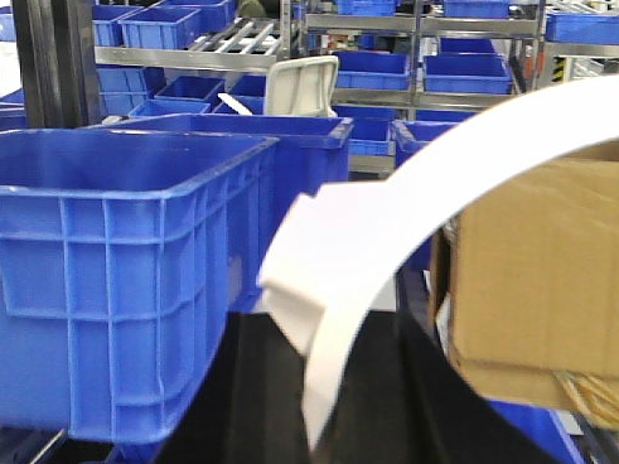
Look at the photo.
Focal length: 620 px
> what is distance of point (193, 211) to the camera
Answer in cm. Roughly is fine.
42 cm
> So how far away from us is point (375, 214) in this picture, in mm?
107 mm
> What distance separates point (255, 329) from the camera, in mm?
105 mm
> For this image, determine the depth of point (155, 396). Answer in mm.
409 mm
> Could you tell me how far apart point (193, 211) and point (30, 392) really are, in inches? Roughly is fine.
6 in
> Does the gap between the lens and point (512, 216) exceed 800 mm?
no
